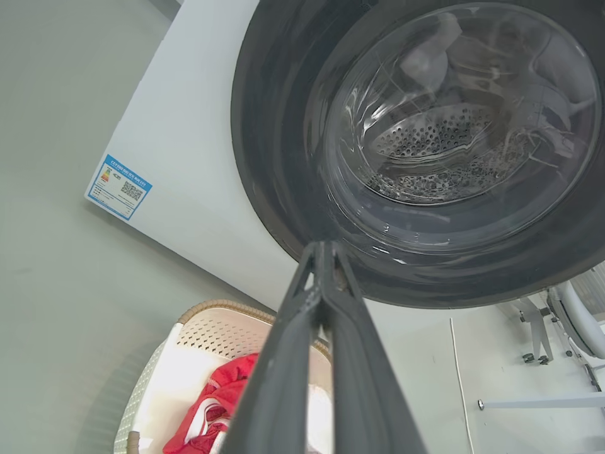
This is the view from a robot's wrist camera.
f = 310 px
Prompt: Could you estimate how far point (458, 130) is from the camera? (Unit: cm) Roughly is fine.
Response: 39 centimeters

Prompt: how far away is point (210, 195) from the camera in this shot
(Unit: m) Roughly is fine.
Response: 0.47 meters

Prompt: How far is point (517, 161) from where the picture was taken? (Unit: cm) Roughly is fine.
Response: 38 centimeters

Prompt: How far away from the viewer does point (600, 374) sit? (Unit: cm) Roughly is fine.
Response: 244 centimeters

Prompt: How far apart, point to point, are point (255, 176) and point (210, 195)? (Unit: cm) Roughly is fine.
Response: 9 centimeters

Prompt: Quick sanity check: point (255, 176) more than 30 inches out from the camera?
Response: no

